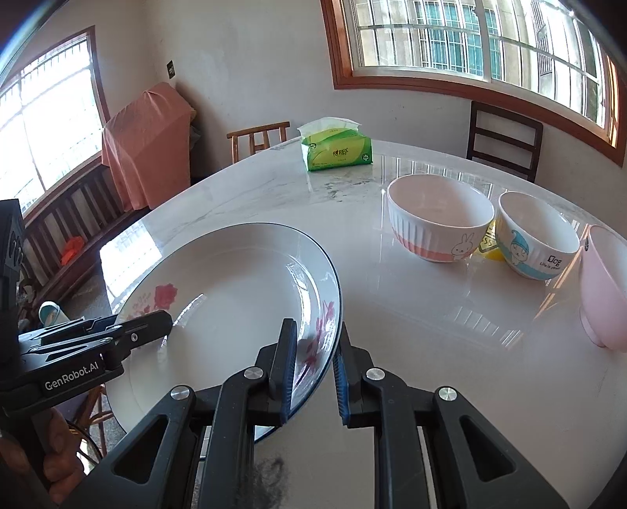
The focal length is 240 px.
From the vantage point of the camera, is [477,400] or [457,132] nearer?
[477,400]

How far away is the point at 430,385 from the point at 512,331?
99mm

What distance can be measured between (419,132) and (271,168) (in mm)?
830

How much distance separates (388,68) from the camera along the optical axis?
88.1 centimetres

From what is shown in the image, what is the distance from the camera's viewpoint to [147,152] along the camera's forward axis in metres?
1.473

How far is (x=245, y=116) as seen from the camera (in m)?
1.472

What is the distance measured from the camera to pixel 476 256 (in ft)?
0.744

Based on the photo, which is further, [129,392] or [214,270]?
[214,270]

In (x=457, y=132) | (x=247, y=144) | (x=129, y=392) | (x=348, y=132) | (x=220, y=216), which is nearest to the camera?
(x=129, y=392)

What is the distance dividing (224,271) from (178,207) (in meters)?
0.354

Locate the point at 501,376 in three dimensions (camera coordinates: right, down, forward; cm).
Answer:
(14.7, 8.6, 13.0)

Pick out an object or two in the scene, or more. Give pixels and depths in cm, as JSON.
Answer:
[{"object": "tissue pack", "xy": [337, 151], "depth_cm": 42.1}]

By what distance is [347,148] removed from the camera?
422 millimetres

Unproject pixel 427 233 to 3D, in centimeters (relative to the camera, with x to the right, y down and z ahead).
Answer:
(9.8, -2.7, 18.8)

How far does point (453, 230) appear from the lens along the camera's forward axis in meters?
0.172

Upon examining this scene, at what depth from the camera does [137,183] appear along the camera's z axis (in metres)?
1.584

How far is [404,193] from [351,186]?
5.69 inches

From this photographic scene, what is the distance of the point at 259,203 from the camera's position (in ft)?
1.241
